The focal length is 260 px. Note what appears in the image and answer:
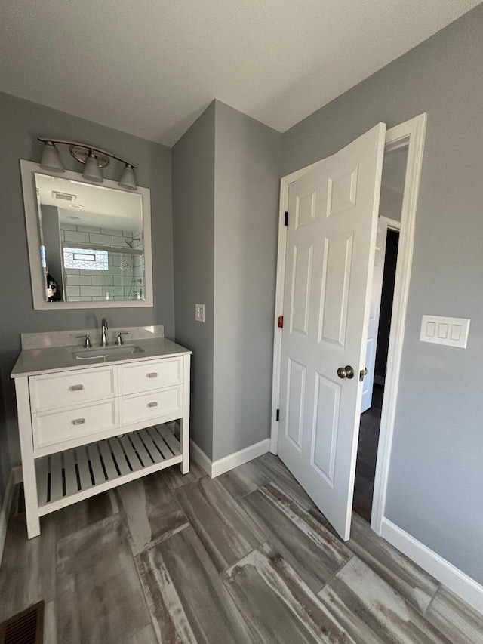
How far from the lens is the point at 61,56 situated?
4.11ft

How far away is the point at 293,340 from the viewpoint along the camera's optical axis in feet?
5.90

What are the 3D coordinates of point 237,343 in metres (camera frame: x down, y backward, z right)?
(0.15, -1.82, -0.03)

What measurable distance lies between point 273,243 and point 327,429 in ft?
4.17

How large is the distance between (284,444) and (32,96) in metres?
2.72

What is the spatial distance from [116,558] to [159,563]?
0.21m

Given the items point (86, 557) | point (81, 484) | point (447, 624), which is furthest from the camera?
point (81, 484)

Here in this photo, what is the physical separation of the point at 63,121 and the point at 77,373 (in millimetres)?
1567

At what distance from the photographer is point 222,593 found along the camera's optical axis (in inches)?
45.0

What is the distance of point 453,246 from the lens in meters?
1.11

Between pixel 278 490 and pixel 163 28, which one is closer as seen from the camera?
pixel 163 28

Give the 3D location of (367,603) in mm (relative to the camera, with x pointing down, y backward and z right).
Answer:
(1197, -1120, 537)

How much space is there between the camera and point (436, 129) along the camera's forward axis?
3.67ft

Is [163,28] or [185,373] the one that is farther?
[185,373]

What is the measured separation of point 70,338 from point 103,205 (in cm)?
95

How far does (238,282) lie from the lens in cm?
176

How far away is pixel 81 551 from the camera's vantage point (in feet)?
4.25

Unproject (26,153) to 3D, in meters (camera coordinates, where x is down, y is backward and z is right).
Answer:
(-1.00, -1.57, -1.29)

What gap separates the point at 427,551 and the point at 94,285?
95.2 inches

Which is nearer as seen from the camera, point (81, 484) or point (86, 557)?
point (86, 557)

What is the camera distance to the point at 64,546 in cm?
131

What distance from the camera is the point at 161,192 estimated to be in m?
2.06

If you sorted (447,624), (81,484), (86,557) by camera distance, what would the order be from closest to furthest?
(447,624)
(86,557)
(81,484)
